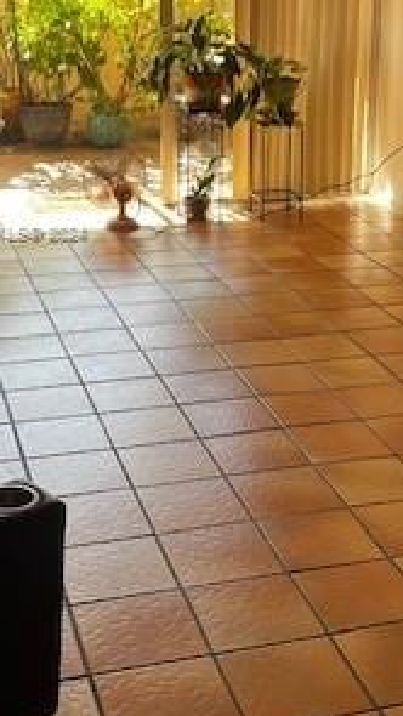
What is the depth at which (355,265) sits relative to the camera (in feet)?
17.1

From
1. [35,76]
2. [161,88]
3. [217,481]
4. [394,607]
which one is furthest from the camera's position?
[35,76]

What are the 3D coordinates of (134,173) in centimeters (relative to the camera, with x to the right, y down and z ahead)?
(-42, -115, 720)

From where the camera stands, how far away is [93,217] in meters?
6.20

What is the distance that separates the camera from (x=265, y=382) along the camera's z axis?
391 cm

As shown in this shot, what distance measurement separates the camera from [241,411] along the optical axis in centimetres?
367

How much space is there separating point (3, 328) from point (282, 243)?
1.70m

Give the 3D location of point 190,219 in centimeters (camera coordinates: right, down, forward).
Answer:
(-6, -72, 599)

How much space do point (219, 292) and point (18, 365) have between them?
1121mm

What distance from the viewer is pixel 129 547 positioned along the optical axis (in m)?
2.90

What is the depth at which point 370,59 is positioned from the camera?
246 inches

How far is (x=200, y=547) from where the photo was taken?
2903 mm

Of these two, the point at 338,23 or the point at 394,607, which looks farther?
the point at 338,23

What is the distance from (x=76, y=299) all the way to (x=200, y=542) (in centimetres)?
201

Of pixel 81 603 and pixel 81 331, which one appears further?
pixel 81 331

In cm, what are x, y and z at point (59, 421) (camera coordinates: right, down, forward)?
(-43, 19, 358)

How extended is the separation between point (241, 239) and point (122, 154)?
7.53ft

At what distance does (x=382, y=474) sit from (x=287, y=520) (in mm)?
384

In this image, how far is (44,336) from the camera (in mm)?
4301

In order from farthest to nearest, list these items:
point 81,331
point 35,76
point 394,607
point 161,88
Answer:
point 35,76
point 161,88
point 81,331
point 394,607

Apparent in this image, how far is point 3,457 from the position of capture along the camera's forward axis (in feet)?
11.0

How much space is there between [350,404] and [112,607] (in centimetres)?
133
